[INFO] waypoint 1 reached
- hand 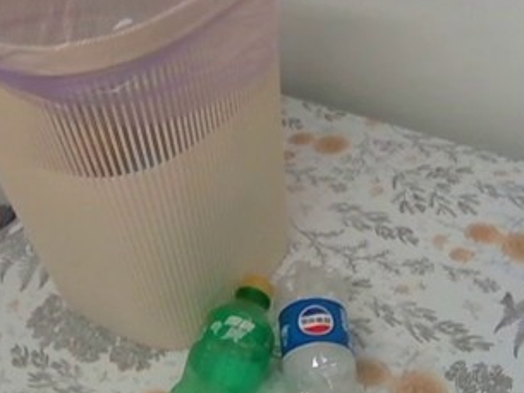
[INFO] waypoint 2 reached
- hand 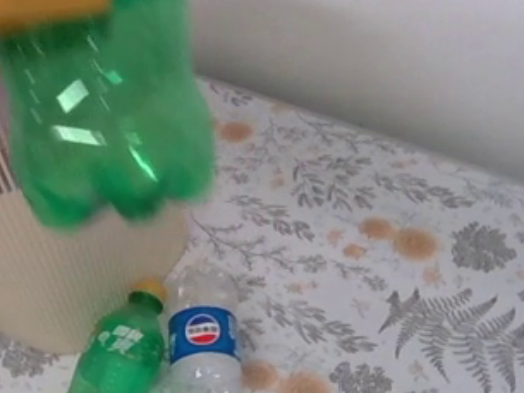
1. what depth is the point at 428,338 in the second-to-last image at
Maybe 56.8 centimeters.
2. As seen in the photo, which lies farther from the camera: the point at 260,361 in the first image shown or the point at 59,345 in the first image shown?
My answer is the point at 59,345 in the first image shown.
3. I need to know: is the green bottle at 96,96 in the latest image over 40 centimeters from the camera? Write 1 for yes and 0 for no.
0
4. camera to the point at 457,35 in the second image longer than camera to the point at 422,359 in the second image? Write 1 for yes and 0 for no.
1
